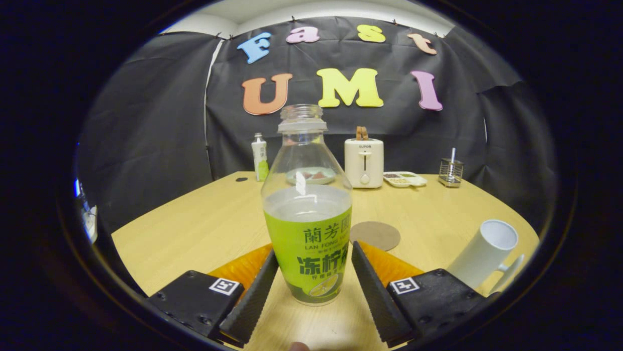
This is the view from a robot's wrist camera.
1. Compute the depth of the spot at (307, 207) in camera coordinates. A rough figure will do.
87 mm
2. Estimate depth: the round coaster at (374, 235). A rough figure will do.
237 mm
3. Range to the light wooden tabletop at (203, 227)? A rough figure will do.
263 mm
4. Which has the larger depth value, point (402, 204) or point (251, 243)?
point (402, 204)
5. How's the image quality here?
Fisheye view with dark edges, fairly clear
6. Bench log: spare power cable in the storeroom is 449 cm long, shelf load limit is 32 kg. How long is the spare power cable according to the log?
The log gives the spare power cable as 449 cm long.
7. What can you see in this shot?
A green-labelled bottle between gripper fingers, another bottle, a toaster, a mug, a round mat, some dishes, a dark wire holder and colourful letters on a black curtain.
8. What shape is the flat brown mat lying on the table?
Round, like a disc
